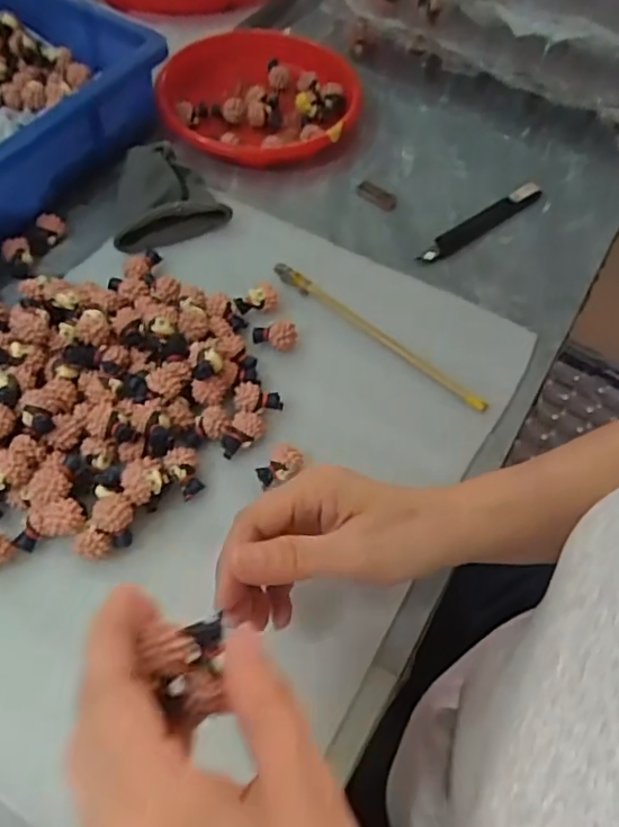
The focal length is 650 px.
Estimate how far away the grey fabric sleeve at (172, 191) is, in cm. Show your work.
Edges: (117, 209), (232, 209)
Real size parallel to the image plane ≈ 8.8 cm
Size in pixels = 232 - 117 = 115 px
Distance from the camera = focal length * real size / size in pixels = 650 * 8.8 / 115 = 49.7 cm
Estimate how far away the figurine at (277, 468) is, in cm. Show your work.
Edges: (262, 488), (301, 452)
Real size parallel to the image plane ≈ 3.2 cm
Size in pixels = sqrt((301 - 262)^2 + (488 - 452)^2) = 53 px
Distance from the camera = focal length * real size / size in pixels = 650 * 3.2 / 53 = 39.2 cm
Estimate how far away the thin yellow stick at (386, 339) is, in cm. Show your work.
Edges: (274, 266), (486, 408)
Real size parallel to the image plane ≈ 17.9 cm
Size in pixels = sqrt((486 - 274)^2 + (408 - 266)^2) = 255 px
Distance from the camera = focal length * real size / size in pixels = 650 * 17.9 / 255 = 45.6 cm
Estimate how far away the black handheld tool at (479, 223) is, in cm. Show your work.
Edges: (419, 261), (540, 187)
Real size parallel to the image plane ≈ 11.4 cm
Size in pixels = sqrt((540 - 419)^2 + (261 - 187)^2) = 142 px
Distance from the camera = focal length * real size / size in pixels = 650 * 11.4 / 142 = 52.2 cm
